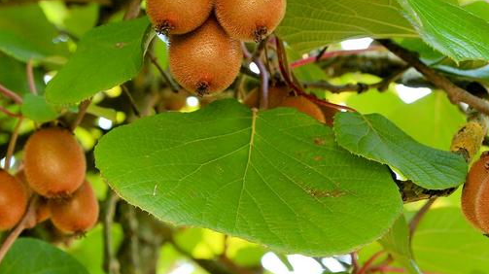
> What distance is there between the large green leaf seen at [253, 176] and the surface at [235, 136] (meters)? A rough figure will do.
0.04m
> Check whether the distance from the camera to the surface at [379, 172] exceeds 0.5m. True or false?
True
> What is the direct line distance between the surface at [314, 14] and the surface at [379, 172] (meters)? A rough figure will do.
0.14m
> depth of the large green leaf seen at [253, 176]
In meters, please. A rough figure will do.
0.97m
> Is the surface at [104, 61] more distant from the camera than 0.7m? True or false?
True
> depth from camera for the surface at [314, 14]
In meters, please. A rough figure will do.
1.04m
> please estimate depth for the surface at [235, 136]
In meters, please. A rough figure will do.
1.00m
